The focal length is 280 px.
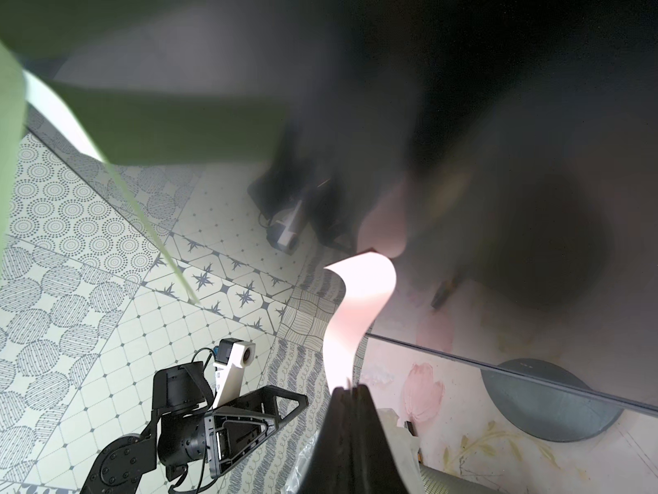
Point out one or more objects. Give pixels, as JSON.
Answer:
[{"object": "pink sticky note", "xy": [360, 299]}]

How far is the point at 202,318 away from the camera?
70.5 centimetres

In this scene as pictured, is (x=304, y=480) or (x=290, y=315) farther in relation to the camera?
(x=290, y=315)

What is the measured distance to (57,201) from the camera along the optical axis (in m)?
0.644

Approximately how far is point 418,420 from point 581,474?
0.284 m

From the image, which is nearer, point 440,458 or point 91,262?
point 440,458

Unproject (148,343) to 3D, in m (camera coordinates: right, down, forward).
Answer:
(-0.401, 0.201, 0.651)

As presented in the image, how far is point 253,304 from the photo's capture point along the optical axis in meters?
0.762

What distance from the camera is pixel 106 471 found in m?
0.367

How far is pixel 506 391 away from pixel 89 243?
2.835 feet

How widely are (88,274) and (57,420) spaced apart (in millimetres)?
261

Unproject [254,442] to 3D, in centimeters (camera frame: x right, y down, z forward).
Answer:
(-9.4, 23.4, 36.7)

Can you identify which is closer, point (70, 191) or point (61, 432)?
point (61, 432)

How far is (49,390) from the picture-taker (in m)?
0.571

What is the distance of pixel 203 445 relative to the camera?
15.08 inches

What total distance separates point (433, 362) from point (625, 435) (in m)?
0.309

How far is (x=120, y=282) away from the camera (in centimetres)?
65.5

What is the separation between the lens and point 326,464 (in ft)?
0.209
